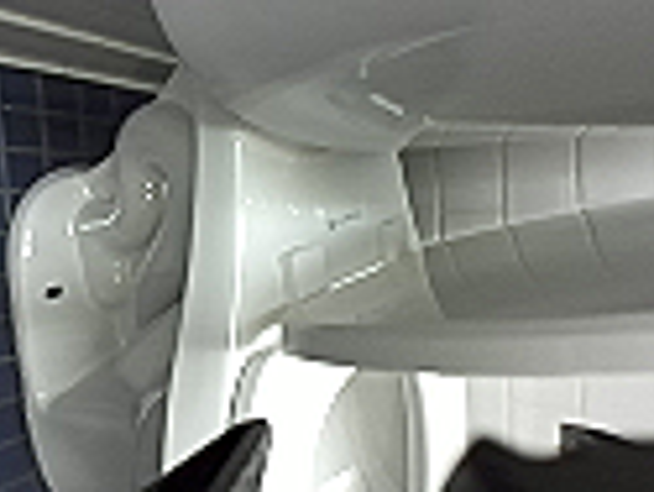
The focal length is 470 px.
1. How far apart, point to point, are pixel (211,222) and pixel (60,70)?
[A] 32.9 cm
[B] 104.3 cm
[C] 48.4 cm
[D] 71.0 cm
[C]
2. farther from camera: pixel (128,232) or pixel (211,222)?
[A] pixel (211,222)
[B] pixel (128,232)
[B]
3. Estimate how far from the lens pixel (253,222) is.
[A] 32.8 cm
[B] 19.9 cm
[A]
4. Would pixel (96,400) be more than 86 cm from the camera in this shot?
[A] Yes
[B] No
[B]
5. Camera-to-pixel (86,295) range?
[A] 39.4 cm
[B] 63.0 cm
[B]
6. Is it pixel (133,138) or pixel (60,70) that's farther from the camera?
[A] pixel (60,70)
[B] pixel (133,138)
[A]
